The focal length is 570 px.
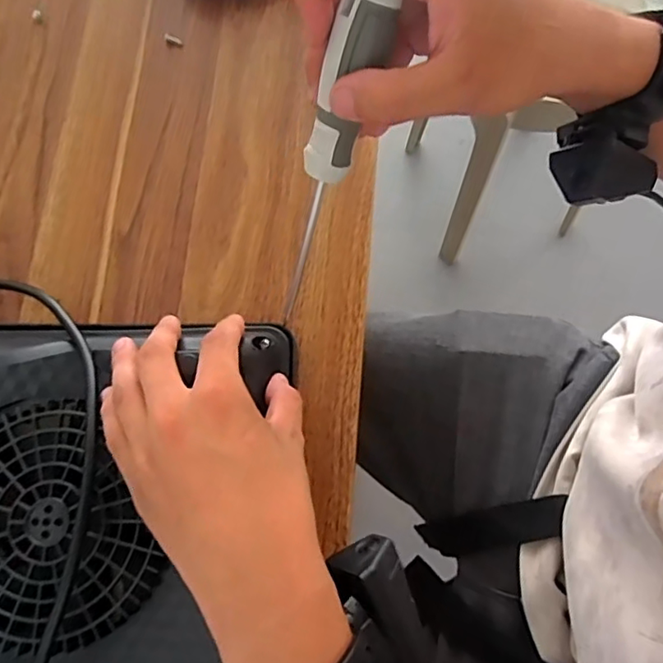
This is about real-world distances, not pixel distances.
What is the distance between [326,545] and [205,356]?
137 millimetres

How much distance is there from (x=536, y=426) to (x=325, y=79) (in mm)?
344

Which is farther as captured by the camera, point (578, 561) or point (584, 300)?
point (584, 300)

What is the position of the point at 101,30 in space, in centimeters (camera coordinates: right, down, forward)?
(-17.3, -22.9, 44.5)

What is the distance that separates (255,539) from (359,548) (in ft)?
0.230

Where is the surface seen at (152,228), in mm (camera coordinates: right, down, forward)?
(-120, -70, 395)

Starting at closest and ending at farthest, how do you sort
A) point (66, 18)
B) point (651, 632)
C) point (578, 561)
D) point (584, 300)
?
1. point (651, 632)
2. point (578, 561)
3. point (66, 18)
4. point (584, 300)

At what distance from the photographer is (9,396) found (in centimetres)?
31.5

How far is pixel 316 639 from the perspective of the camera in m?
0.222

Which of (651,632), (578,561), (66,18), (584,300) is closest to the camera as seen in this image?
(651,632)

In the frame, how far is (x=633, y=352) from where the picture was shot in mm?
465

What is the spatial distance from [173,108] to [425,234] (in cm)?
77.0

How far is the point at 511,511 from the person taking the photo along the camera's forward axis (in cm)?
44.8

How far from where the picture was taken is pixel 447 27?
225 mm

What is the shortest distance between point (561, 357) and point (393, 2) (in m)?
0.356

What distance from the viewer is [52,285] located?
1.278ft

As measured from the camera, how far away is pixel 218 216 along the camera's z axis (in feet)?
1.298

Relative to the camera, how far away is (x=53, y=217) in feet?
1.324

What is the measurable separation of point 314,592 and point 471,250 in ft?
3.229

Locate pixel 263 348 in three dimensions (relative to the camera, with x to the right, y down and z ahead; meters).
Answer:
(-0.039, 0.010, 0.338)

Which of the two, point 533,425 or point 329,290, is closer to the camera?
point 329,290

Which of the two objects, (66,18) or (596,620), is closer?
(596,620)

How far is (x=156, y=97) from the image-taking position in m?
0.421
